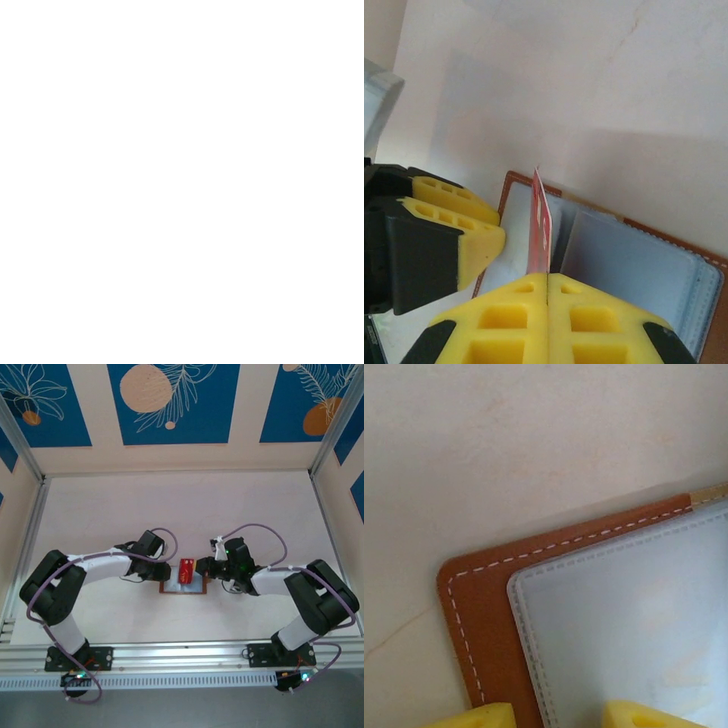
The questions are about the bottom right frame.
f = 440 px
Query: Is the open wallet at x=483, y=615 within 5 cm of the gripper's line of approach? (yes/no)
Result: yes
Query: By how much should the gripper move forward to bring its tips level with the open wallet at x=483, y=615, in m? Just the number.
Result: 0.005
